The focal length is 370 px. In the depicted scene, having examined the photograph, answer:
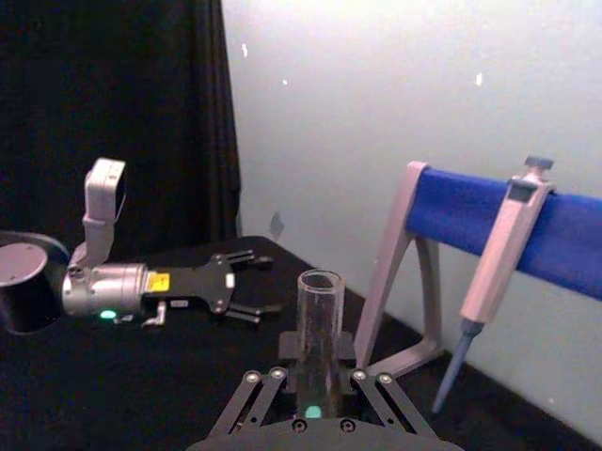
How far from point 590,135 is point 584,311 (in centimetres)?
17.7

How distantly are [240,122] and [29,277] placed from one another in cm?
70.2

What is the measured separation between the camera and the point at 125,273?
1.292 feet

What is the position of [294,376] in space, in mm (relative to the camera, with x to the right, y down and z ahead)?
(-1, 56, 138)

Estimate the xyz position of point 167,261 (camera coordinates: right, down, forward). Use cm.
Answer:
(-28.4, 7.8, 80.3)

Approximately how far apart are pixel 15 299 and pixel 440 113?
20.40 inches

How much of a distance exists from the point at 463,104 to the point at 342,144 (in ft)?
0.77

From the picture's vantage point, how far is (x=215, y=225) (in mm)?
1027

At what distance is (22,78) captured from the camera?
767 mm

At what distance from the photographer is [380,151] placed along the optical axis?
57.8 cm

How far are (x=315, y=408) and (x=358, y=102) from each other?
0.54 m

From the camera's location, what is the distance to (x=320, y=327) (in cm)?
13.3

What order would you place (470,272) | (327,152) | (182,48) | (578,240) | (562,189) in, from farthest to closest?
(182,48) > (327,152) > (470,272) > (562,189) > (578,240)

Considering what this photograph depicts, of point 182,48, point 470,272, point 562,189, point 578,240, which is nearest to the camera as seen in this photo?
point 578,240

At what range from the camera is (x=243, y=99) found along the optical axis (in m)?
0.93

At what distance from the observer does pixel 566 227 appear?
0.27 meters

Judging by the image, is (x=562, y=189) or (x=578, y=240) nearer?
(x=578, y=240)

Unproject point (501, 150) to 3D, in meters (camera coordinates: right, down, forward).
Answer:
(0.230, -0.085, 0.418)

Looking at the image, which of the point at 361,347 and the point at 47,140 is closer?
the point at 361,347

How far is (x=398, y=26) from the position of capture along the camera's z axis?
1.661 ft

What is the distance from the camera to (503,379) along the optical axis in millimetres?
462

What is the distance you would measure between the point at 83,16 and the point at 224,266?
2.383 ft
